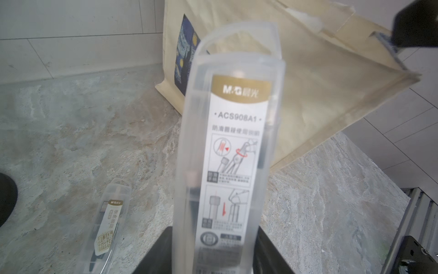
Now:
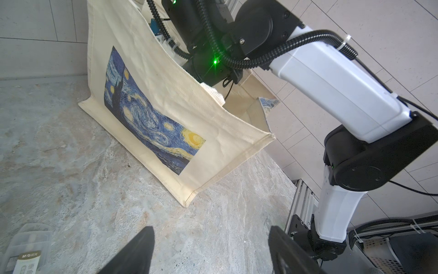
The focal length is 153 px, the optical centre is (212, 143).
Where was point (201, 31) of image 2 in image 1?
moved
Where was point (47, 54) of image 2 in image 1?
[136, 46]
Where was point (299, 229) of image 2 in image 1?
[418, 259]
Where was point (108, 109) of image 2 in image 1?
[177, 87]
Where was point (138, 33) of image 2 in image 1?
out of view
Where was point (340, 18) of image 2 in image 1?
out of view
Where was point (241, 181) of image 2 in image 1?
[317, 175]
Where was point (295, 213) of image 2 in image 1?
[409, 234]
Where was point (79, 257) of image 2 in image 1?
[149, 216]
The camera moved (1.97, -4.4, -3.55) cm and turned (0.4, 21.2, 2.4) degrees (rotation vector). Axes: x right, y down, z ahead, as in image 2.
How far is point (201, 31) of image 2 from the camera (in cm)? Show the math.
Same point in image 1: it moved, so can't triangulate
Depth by eye ≈ 21.3 cm
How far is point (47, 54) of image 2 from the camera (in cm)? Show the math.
Same point in image 1: (136, 46)
Lens distortion: small, but non-square pixels can throw off triangulation
Depth by eye ≈ 35.9 cm
